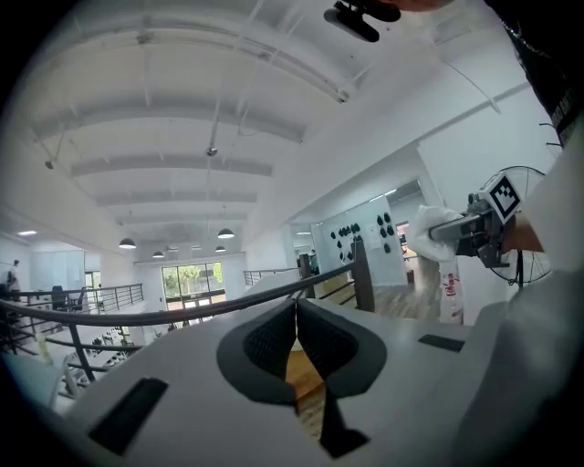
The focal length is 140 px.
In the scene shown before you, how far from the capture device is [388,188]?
2.693 metres

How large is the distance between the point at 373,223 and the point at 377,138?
2.434 m

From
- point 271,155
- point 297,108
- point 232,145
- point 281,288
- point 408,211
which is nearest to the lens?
point 281,288

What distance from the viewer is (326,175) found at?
2.171m

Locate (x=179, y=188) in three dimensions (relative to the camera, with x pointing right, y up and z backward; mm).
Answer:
(-3365, 1294, -3296)

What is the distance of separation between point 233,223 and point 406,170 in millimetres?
6442

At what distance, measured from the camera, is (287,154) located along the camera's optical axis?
3043 mm

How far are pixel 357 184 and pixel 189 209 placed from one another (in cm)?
535.2

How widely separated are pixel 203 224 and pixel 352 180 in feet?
19.947

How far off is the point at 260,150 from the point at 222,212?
332.4cm

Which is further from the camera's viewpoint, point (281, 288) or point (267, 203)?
point (267, 203)

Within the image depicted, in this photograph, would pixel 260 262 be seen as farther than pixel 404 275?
Yes

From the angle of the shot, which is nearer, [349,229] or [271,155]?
[271,155]

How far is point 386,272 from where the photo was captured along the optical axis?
3.121 metres

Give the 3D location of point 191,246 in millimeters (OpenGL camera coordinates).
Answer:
(-4706, -686, -5504)

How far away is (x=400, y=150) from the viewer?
1241 mm

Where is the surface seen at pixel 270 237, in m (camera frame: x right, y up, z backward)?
(-0.742, -0.188, -4.492)

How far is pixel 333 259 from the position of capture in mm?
4486

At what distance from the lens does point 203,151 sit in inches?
97.26

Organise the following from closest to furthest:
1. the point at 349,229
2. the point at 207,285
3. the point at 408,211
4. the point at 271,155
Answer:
the point at 271,155
the point at 349,229
the point at 408,211
the point at 207,285

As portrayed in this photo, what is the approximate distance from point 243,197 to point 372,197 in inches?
161.17

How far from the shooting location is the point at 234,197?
176.69 inches

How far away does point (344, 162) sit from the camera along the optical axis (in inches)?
73.14
